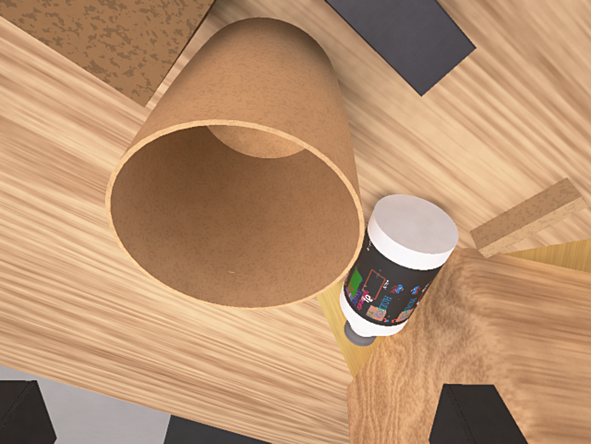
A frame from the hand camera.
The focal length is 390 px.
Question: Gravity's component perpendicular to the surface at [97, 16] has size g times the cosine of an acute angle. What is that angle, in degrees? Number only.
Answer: 71

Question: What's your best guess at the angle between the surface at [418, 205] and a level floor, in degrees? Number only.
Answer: 90

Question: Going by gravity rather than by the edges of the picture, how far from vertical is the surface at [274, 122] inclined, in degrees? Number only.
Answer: 0

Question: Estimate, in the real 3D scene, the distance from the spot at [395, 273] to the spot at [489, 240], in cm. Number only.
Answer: 9

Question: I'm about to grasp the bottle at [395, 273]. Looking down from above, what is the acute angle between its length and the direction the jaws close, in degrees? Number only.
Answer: 82

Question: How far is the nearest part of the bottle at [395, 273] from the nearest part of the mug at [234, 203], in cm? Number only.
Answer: 5

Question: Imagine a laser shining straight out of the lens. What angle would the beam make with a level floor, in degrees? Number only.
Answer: 48

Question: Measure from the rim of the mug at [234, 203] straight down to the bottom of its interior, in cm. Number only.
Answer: 12

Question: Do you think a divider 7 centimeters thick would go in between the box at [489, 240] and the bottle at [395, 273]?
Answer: No.

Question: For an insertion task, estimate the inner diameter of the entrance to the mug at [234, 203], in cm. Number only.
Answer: 9

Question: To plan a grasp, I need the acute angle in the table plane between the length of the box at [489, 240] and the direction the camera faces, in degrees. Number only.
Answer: 42

